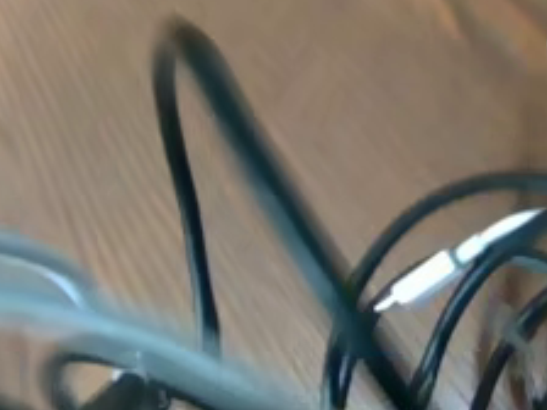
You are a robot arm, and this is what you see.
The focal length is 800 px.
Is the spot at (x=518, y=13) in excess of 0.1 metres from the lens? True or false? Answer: true
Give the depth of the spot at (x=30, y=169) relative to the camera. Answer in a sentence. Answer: The spot at (x=30, y=169) sits about 0.394 metres away.
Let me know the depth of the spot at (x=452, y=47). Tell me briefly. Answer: Roughly 0.262 metres.
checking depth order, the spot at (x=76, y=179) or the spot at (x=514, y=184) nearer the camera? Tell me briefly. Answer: The spot at (x=514, y=184).
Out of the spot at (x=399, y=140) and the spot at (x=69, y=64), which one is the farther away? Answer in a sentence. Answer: The spot at (x=69, y=64) is farther.
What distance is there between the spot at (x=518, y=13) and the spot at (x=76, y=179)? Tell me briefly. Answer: approx 0.214 metres
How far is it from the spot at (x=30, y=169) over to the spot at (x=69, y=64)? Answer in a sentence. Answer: I get 0.055 metres.
